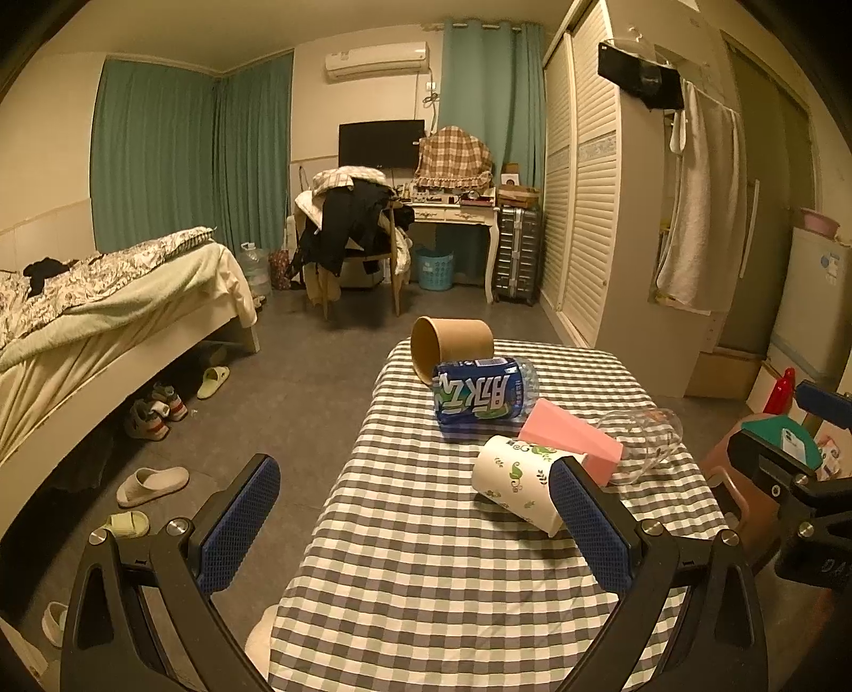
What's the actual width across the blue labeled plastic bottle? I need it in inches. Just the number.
2.5
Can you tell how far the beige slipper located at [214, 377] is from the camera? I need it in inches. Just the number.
52.6
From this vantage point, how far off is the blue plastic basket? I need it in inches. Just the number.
97.6
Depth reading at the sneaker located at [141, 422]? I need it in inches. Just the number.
36.3
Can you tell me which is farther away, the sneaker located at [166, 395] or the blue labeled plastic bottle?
sneaker
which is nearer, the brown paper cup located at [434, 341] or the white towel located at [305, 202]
brown paper cup
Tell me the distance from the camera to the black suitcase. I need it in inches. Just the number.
87.3
